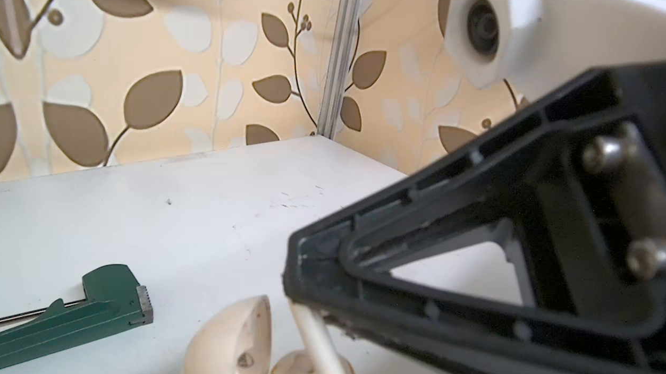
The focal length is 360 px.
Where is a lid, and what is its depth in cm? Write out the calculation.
Position in the image: (225, 369)
Edges: (185, 354), (266, 372)
Size in pixels = √((266 − 185)² + (372 − 354)²) = 83 px
Physical size ≈ 1.8 cm
Distance = focal length × physical size / size in pixels = 360 × 1.8 / 83 = 7.8 cm
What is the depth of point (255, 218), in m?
0.466
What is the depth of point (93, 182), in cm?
47.2
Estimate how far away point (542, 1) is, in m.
0.117
